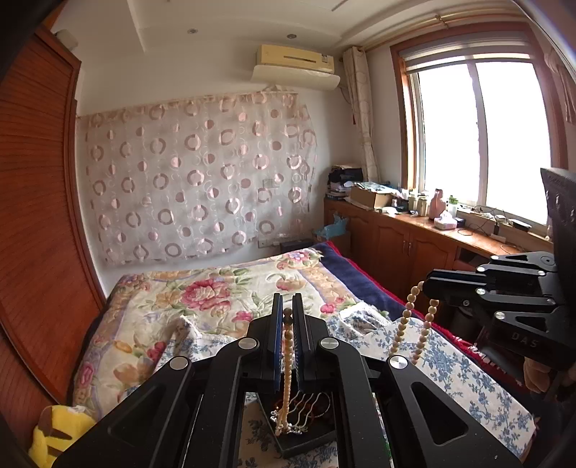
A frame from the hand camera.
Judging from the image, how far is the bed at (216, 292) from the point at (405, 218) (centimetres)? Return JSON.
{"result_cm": 138.1}
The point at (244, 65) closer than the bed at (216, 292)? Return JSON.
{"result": false}
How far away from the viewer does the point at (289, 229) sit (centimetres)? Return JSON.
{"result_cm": 225.1}
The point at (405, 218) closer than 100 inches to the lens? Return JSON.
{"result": true}
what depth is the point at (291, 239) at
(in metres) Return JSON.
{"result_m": 2.282}
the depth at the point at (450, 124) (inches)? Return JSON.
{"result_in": 49.6}
